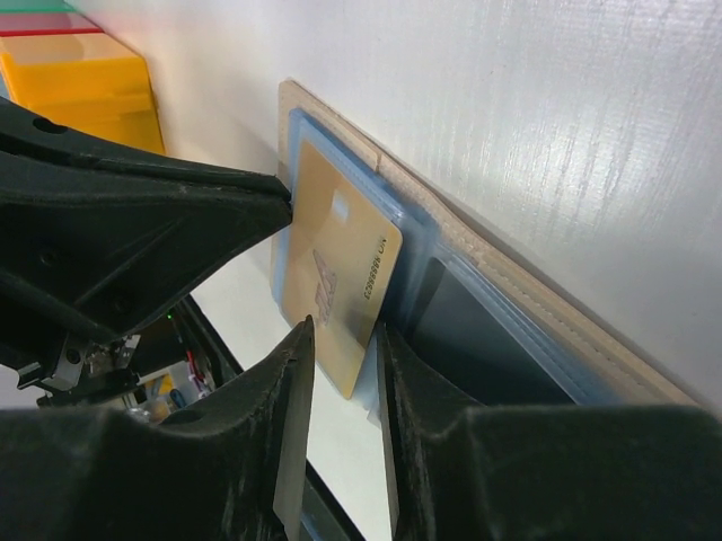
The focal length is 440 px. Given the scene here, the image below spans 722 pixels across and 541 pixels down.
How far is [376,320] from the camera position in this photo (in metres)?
0.141

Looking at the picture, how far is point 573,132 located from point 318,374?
0.175m

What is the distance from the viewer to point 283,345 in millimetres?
120

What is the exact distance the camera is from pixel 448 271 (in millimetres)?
115

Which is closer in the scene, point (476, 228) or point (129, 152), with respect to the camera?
point (476, 228)

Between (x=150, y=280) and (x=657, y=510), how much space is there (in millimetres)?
163

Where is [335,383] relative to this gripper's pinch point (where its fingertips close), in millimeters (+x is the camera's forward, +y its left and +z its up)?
(26, 5, -24)

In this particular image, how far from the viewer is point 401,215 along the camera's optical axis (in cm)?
12.0

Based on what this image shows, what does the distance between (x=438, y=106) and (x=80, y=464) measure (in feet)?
0.318

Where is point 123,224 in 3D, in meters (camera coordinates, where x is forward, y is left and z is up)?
(0.143, 0.078, 0.016)

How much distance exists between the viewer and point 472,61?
0.092 metres

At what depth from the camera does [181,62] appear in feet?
0.786

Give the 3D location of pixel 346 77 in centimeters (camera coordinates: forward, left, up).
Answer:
(12.8, 0.5, 5.7)

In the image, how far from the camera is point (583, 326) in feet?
0.296

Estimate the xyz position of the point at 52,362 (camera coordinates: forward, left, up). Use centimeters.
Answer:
(15.0, 10.7, -3.1)

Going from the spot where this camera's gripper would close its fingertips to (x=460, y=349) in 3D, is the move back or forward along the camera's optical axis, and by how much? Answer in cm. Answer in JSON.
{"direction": "back", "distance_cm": 2.9}

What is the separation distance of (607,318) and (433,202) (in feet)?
0.161

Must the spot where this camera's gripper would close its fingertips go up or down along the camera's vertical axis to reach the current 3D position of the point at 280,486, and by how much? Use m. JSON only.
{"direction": "down", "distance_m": 0.021}

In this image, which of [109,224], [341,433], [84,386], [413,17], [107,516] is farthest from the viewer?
[84,386]

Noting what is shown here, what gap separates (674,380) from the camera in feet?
0.260

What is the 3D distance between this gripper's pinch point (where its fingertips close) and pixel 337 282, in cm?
1.7

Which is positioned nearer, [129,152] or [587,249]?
[587,249]

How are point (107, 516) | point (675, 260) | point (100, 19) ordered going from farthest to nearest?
point (100, 19) > point (675, 260) > point (107, 516)

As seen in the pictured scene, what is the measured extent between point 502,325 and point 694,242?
0.147 feet

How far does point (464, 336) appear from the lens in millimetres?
117

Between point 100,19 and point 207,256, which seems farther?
point 100,19
